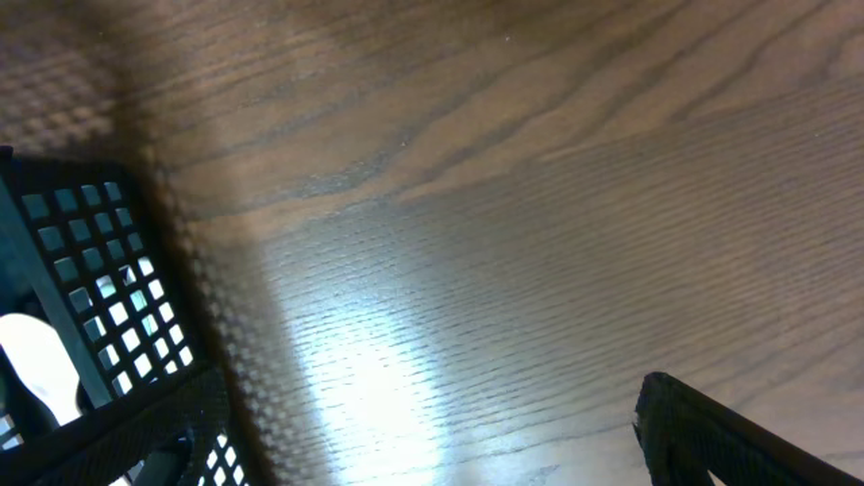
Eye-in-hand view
the black basket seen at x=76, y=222 approach depth from the fingertips	85 millimetres
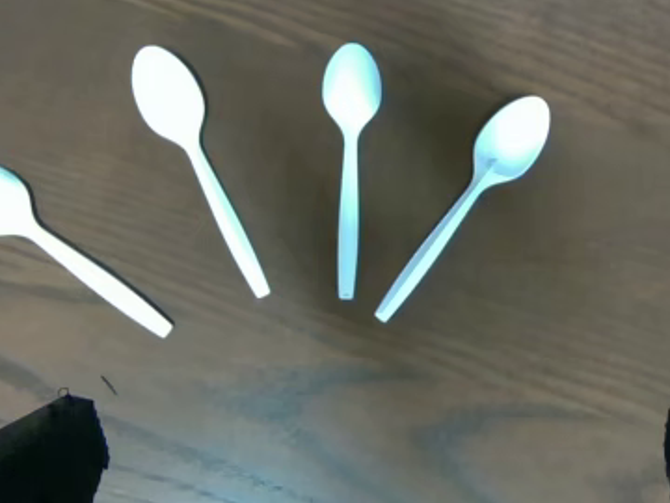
the plastic spoon seen at x=168, y=92 approach depth from the fingertips	290 millimetres
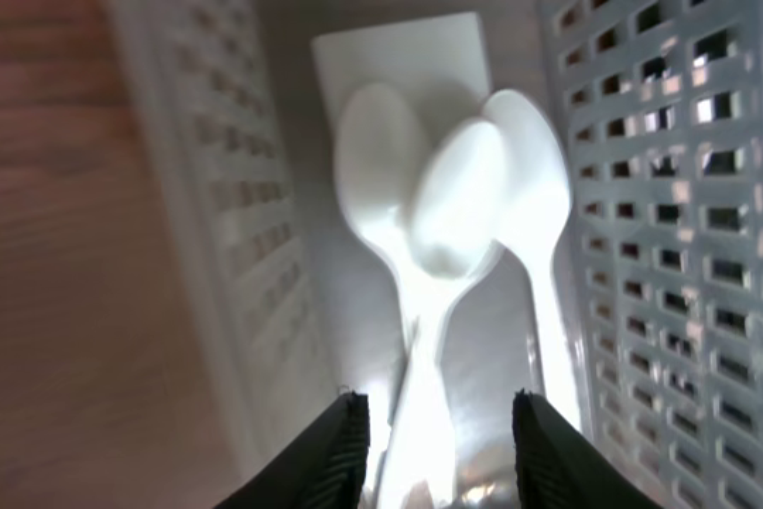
the spoon seen at x=537, y=209 approach depth from the fingertips	100 millimetres
